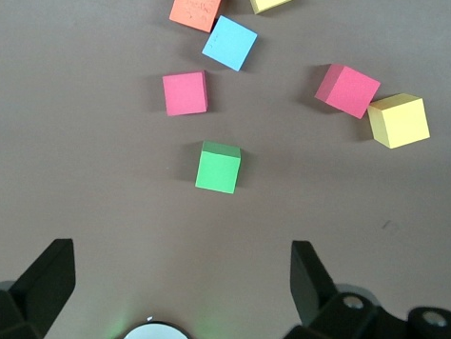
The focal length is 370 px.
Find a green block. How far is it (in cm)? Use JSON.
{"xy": [220, 159], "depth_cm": 57.0}
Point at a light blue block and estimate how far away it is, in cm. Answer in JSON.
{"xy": [231, 40], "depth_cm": 53.0}
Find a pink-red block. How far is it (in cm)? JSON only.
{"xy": [347, 89], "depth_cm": 54.1}
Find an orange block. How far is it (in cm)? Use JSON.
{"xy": [195, 9], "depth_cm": 52.5}
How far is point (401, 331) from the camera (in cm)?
10.0
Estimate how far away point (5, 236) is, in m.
0.674
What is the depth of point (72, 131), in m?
0.629
